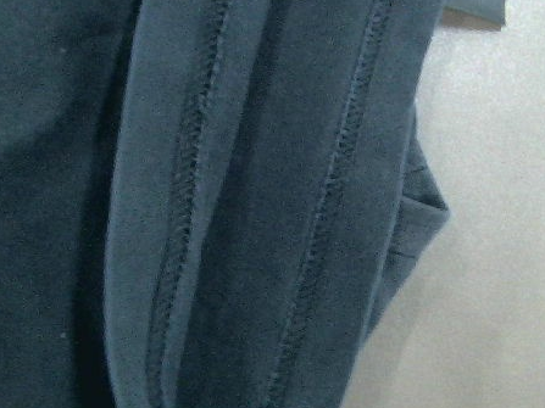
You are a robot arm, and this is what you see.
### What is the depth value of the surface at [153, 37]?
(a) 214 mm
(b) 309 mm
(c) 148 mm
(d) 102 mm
c

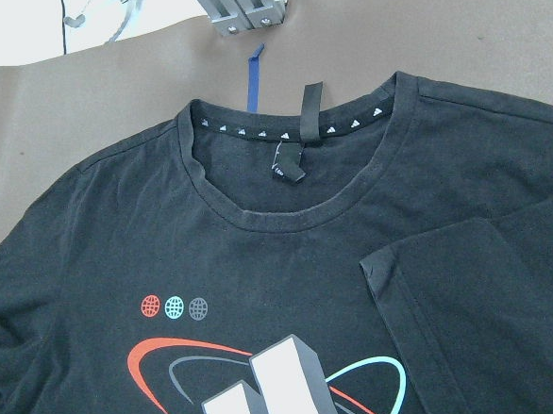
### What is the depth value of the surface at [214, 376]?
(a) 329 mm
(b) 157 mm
a

